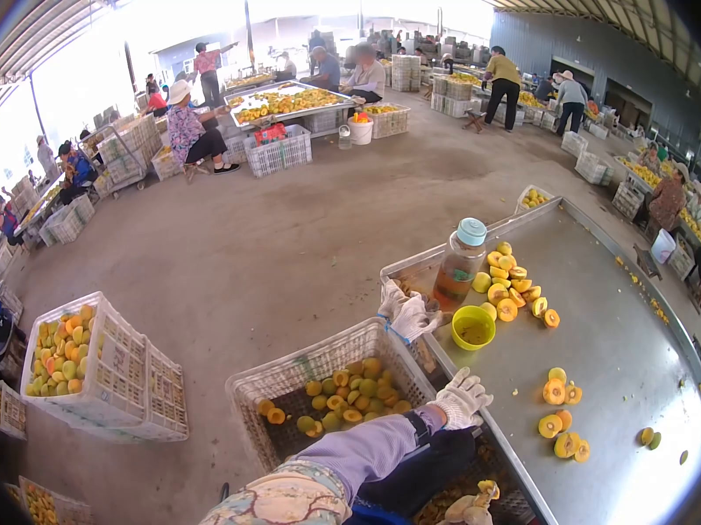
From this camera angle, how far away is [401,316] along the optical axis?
23.65 inches

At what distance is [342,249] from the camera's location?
4.707 ft

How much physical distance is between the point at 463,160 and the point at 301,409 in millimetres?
2343

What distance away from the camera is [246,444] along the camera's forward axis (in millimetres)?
554

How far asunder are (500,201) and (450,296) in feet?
4.866

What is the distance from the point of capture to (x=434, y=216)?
1610 millimetres

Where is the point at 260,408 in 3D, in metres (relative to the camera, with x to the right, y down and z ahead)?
(-0.318, 0.525, 0.821)

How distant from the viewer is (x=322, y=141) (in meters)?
2.574

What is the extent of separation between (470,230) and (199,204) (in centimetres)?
200.1

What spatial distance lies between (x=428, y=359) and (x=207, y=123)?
8.301 ft

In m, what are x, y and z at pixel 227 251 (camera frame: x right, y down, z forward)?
(-0.704, -0.061, 1.424)

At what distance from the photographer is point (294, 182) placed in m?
1.983

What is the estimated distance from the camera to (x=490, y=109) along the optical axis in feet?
9.258

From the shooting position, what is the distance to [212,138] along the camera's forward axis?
1934 mm

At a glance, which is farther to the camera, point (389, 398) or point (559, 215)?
point (559, 215)

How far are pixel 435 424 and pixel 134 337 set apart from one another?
3.101 ft

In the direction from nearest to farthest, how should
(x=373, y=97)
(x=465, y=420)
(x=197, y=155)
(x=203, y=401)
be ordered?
(x=465, y=420) → (x=203, y=401) → (x=197, y=155) → (x=373, y=97)

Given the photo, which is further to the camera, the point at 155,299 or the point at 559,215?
the point at 155,299

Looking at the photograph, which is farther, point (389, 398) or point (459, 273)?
point (389, 398)

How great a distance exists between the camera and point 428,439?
1.293 feet

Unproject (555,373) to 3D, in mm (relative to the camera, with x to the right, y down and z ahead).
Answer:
(538, 292, 508)

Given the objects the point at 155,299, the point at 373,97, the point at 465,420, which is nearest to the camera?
the point at 465,420

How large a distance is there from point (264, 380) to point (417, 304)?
0.515 metres
